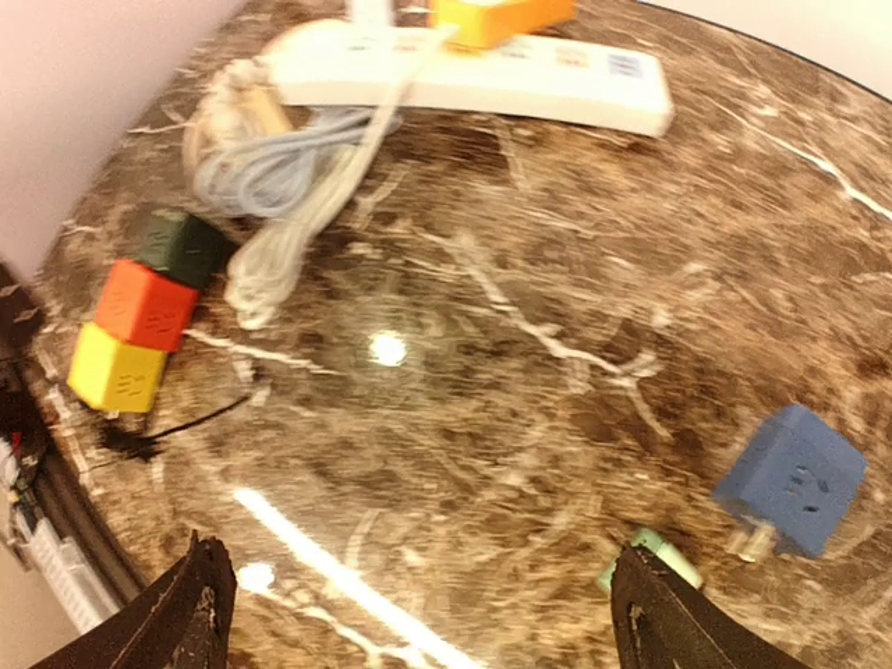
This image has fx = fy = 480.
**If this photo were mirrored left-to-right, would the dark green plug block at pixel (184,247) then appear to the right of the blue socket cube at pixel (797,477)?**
yes

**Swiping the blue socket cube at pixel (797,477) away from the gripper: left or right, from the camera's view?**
right

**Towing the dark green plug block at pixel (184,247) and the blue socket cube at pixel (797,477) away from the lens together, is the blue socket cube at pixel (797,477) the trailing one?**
yes

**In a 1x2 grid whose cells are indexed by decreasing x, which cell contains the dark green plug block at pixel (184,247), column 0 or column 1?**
column 1

